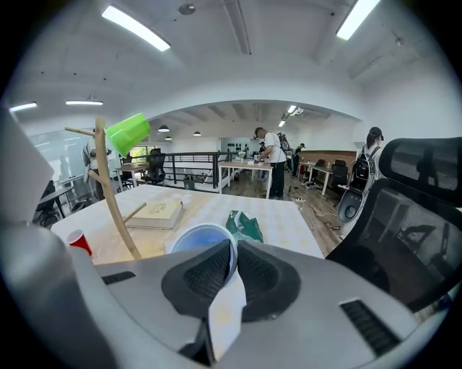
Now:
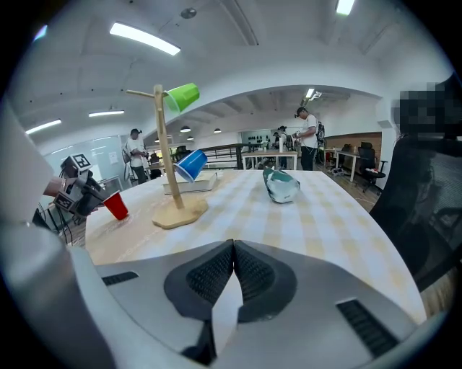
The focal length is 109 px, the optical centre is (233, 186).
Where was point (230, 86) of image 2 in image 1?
[215, 92]
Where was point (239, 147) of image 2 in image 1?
[216, 155]
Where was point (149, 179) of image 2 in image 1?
[119, 181]
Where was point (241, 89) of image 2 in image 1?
[226, 96]
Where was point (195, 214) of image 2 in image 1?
hidden
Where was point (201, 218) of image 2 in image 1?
hidden
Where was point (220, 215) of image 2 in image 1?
hidden
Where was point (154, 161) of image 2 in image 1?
[127, 162]
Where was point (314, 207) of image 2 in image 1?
hidden
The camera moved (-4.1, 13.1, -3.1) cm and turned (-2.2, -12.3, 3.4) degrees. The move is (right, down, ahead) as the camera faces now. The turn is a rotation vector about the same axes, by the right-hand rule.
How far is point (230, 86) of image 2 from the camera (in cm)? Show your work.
Same point in image 1: (215, 92)
Lens distortion: too large to triangulate
Estimated depth ≈ 215.2 cm
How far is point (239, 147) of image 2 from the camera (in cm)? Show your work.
Same point in image 1: (216, 155)
Lens distortion: small
Without the rotation = (216, 155) rotated by (2.2, 12.3, -3.4) degrees = (238, 151)
Disparity in y = 151 − 147 = 4 px, too small to triangulate
Estimated depth ≈ 261.3 cm
